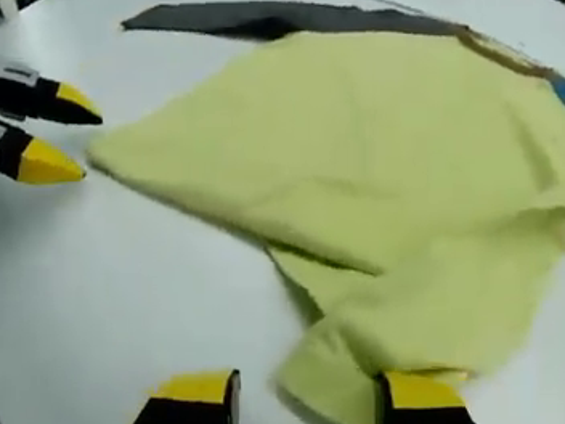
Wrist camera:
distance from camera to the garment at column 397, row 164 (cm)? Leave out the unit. 19.3
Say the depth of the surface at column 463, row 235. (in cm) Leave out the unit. 15.7
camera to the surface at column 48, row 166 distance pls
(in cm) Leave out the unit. 17.9
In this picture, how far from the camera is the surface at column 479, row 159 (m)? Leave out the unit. 0.190
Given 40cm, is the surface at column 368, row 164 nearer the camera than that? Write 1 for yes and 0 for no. 1
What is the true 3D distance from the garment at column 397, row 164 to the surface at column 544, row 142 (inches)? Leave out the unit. 4.9
